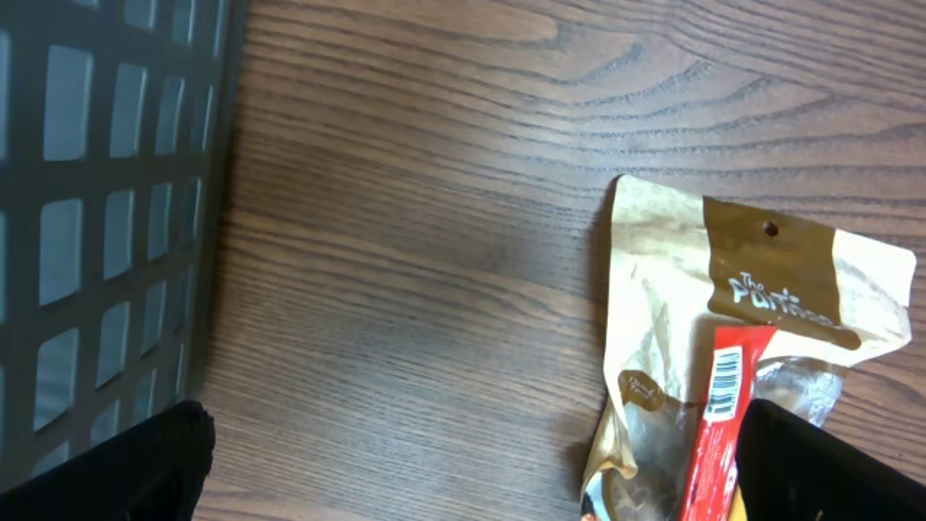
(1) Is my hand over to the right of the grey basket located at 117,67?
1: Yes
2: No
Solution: 1
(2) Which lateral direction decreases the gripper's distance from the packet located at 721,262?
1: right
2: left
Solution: 1
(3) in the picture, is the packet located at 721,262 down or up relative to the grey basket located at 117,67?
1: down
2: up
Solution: 1
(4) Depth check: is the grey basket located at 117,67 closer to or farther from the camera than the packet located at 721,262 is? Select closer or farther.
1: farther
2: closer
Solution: 2
